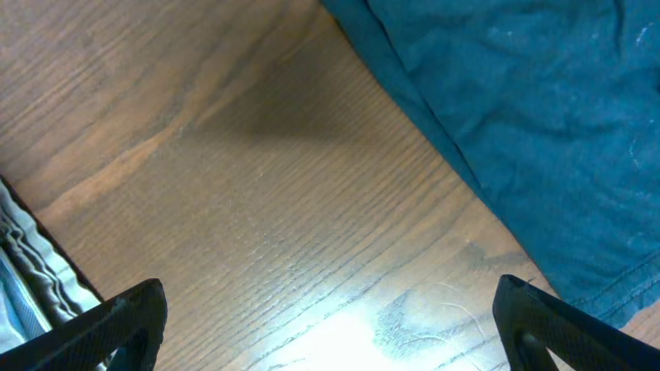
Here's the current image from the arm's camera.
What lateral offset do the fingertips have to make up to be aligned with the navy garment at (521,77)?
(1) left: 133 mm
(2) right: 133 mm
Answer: 2
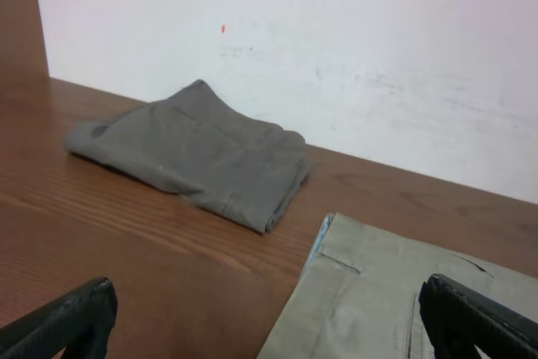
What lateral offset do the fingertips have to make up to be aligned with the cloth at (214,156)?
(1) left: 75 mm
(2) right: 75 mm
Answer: 1
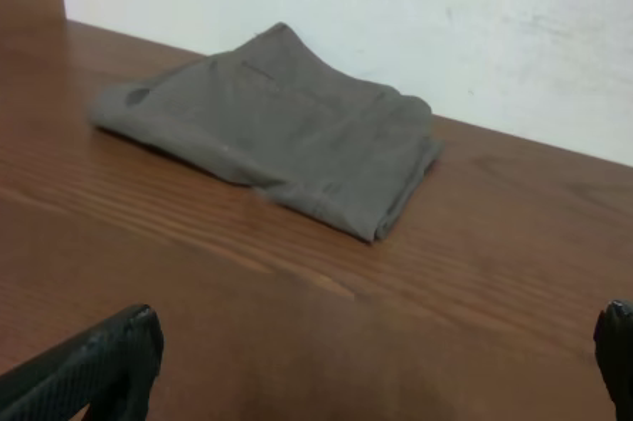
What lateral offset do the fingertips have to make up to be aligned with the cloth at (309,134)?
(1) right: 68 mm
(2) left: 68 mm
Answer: 2
